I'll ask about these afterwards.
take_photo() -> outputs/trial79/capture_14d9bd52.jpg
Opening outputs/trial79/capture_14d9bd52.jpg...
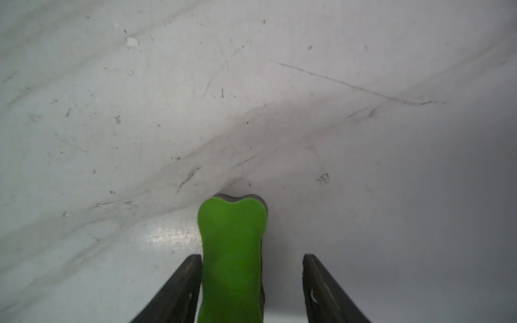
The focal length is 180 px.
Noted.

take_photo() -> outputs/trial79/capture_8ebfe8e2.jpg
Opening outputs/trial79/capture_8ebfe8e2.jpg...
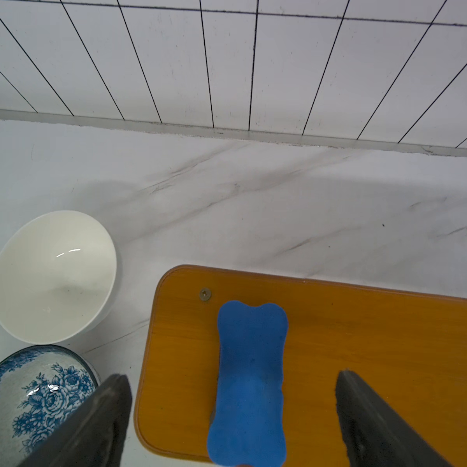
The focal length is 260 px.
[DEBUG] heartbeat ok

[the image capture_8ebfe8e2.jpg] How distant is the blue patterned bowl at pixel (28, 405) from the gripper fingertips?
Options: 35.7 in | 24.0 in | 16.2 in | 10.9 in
10.9 in
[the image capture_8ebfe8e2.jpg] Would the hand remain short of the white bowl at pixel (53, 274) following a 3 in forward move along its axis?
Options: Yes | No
Yes
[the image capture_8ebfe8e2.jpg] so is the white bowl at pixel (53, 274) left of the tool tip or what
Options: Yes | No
Yes
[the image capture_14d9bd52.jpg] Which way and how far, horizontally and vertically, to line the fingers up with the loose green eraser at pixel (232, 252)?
left 0.4 in, up 0.5 in
